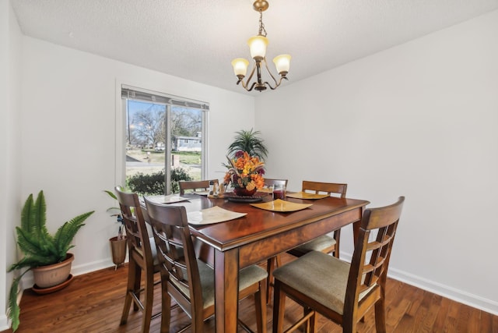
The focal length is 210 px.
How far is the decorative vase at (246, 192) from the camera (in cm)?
168.8
